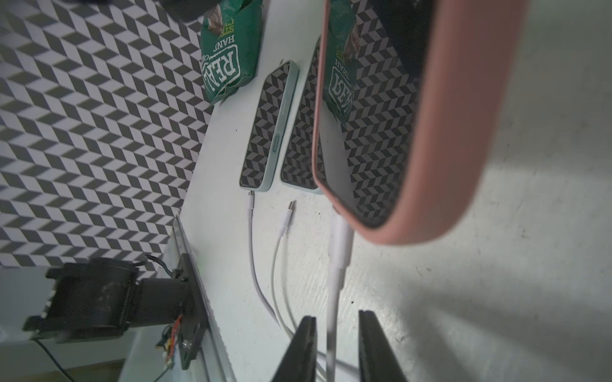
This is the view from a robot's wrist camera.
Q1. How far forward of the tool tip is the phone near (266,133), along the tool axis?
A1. Around 193 mm

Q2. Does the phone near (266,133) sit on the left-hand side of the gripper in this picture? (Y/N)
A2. Y

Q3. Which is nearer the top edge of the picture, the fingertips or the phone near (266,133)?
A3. The phone near (266,133)

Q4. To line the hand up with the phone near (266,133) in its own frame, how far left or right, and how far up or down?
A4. 62 mm to the left and 38 mm up

